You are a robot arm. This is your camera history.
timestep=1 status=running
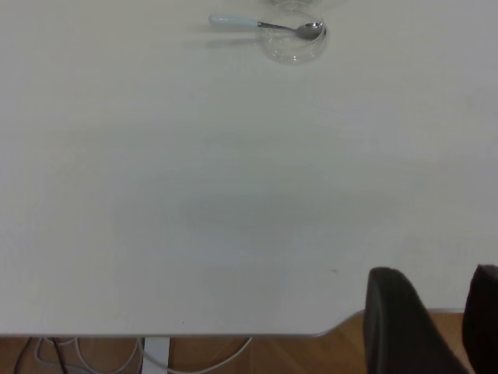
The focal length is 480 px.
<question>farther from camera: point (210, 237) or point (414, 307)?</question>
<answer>Point (210, 237) is further.</answer>
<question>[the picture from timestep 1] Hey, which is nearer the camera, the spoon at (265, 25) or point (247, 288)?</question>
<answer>Point (247, 288), it seems.</answer>
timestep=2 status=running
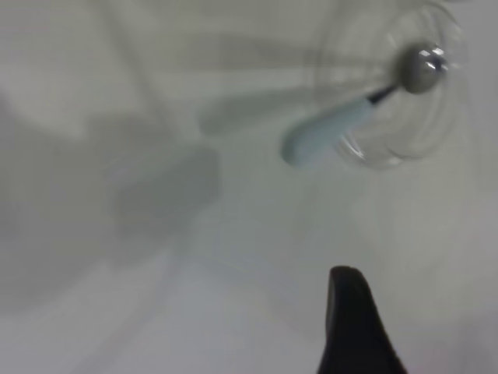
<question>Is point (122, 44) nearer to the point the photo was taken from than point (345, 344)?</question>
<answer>no</answer>
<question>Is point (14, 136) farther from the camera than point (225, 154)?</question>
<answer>no</answer>
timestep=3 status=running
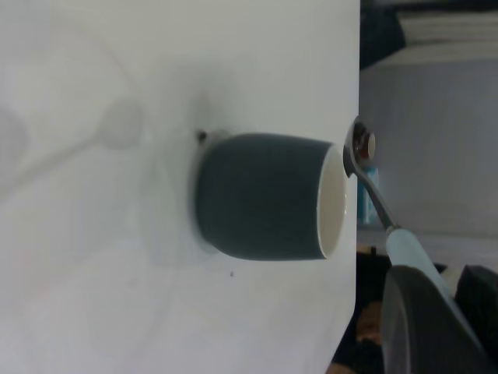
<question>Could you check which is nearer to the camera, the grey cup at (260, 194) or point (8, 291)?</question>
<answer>Point (8, 291) is closer to the camera.</answer>
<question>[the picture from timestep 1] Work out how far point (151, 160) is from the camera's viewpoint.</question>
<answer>That's 53.2 centimeters.</answer>
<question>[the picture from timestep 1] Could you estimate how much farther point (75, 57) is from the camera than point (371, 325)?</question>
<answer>Something like 47.1 centimeters.</answer>
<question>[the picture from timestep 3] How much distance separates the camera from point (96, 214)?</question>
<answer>Looks like 25.1 centimeters.</answer>
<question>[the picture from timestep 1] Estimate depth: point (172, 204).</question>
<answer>Roughly 51.1 centimeters.</answer>
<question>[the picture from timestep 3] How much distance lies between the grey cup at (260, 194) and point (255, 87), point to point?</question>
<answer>About 15.6 centimeters, straight-line.</answer>
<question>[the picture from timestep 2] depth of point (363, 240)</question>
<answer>It's about 28.4 centimeters away.</answer>
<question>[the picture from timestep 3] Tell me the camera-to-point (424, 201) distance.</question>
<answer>Approximately 177.3 centimeters.</answer>
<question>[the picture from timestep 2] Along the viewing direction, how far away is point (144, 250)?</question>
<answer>Its depth is about 20.0 centimeters.</answer>
